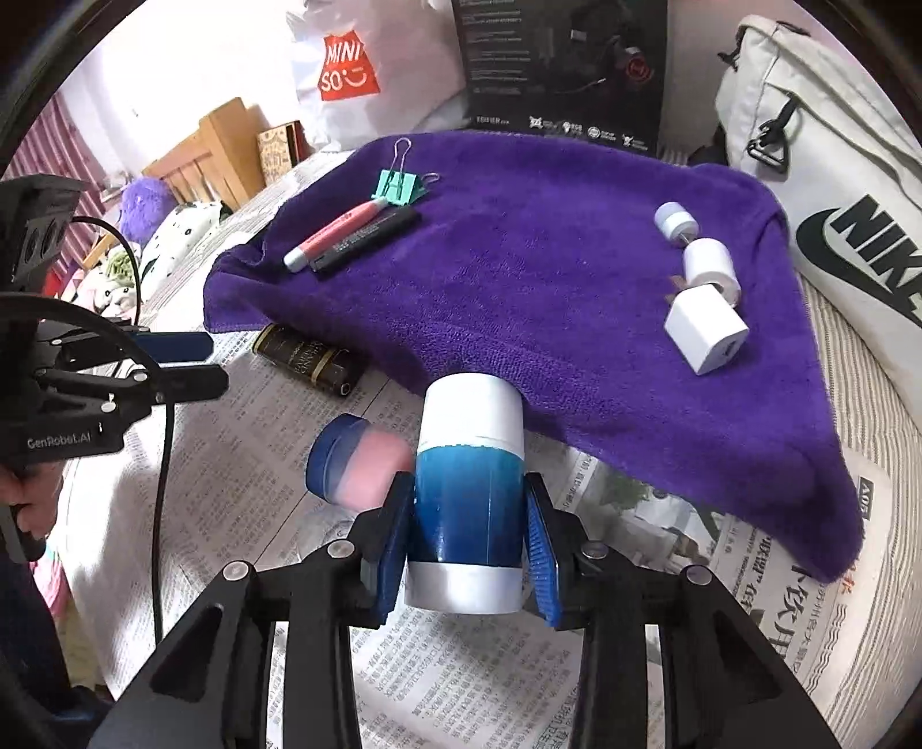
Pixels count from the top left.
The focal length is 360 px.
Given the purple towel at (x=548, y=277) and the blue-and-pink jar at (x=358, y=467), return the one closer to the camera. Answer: The blue-and-pink jar is the nearer one.
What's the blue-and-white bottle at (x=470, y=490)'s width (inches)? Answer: The blue-and-white bottle at (x=470, y=490): about 1.3 in.
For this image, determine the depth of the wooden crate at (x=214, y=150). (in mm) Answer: I'd say 550 mm.
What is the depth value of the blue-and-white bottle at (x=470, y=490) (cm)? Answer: Approximately 9.5 cm.
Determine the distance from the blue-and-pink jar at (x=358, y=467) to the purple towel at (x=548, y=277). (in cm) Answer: About 13.1 cm.
